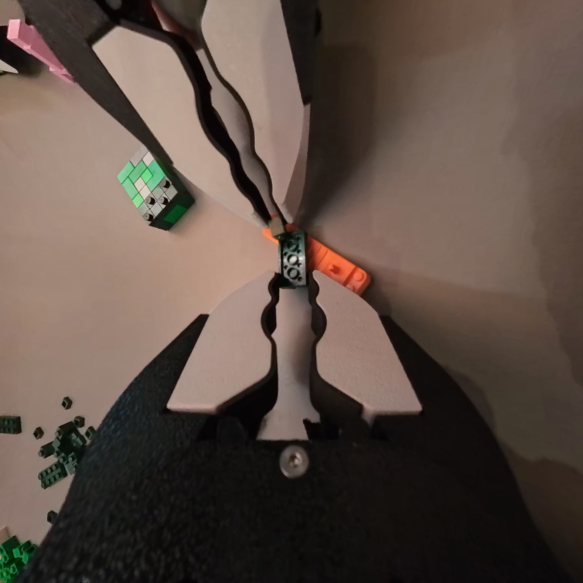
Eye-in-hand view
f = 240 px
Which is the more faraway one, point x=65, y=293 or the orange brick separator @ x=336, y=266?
point x=65, y=293

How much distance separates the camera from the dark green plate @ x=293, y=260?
approx. 0.139 m

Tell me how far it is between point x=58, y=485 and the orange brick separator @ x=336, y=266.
approx. 0.317 m

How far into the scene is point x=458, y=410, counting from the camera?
approx. 0.063 m

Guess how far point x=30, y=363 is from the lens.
approx. 0.234 m

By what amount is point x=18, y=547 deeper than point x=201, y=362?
approx. 0.155 m

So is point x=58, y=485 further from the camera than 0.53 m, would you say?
no

